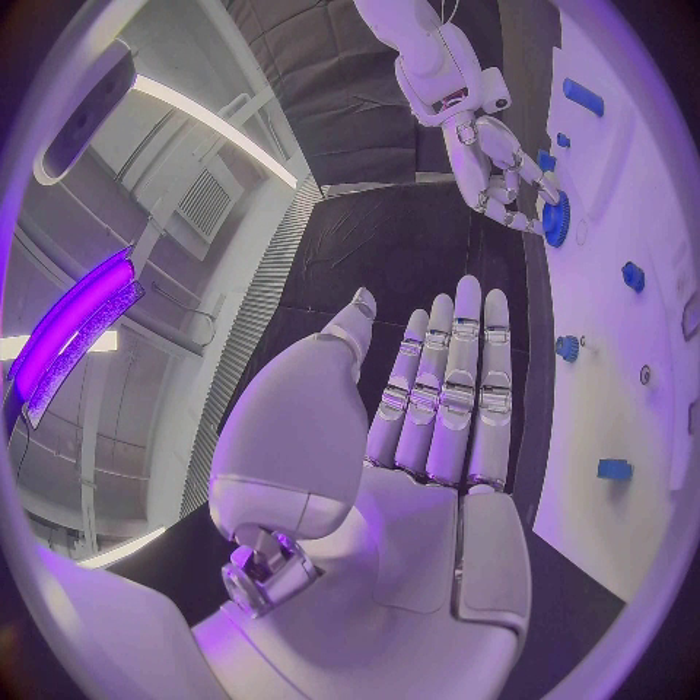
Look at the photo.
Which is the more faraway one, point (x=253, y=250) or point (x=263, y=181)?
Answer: point (x=263, y=181)
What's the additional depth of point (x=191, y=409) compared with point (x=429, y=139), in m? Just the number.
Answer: 0.5
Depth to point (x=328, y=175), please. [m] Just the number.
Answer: 1.2
